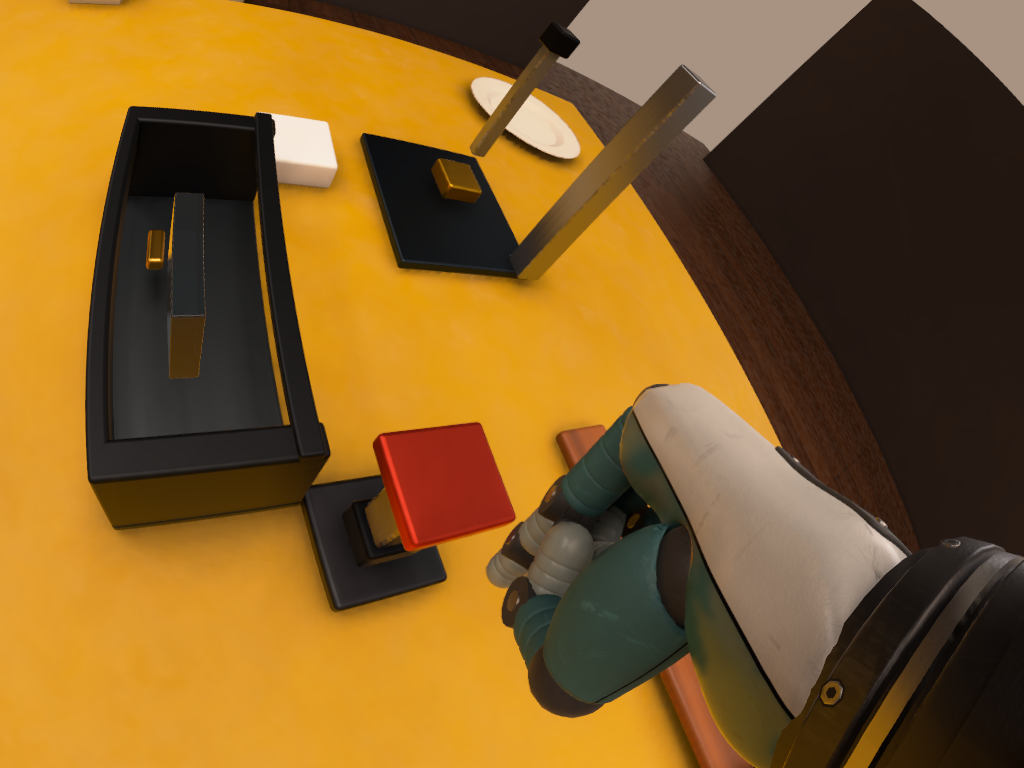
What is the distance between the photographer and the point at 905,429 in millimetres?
3649

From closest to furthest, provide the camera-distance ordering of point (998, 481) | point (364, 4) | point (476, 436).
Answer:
point (476, 436) → point (364, 4) → point (998, 481)

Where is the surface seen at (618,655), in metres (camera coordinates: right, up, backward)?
(0.022, -0.055, -0.092)

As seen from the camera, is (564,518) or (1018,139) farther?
(1018,139)

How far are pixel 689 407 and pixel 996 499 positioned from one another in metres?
5.122

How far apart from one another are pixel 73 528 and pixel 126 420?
0.073 meters

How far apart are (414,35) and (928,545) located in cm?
582.9

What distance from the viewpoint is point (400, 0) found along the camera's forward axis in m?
2.513

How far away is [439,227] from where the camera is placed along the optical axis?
49.3 cm

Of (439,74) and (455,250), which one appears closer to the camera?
(455,250)

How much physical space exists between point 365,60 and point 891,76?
17.338ft

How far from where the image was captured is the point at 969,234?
9.924ft

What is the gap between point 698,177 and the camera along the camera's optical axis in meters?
4.450

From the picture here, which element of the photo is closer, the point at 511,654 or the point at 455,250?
the point at 511,654

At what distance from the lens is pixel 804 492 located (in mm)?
81

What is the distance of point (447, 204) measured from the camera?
0.521 metres

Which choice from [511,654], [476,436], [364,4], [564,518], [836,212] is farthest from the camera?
[836,212]

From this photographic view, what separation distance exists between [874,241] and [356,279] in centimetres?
497.8

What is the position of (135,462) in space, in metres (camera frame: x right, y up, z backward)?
(-0.163, -0.034, -0.177)

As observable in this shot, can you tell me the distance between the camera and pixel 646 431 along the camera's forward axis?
0.123m

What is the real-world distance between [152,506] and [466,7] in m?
3.575

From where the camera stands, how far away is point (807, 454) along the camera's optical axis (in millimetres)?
2677

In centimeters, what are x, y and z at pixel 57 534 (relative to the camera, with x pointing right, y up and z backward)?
(-25.3, -8.4, -19.5)
